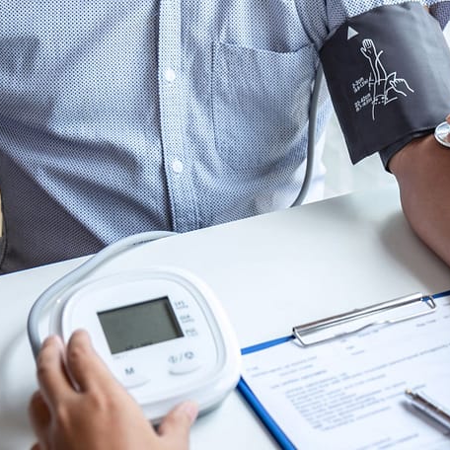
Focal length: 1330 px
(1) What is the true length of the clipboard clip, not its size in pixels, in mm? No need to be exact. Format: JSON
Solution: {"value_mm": 111}
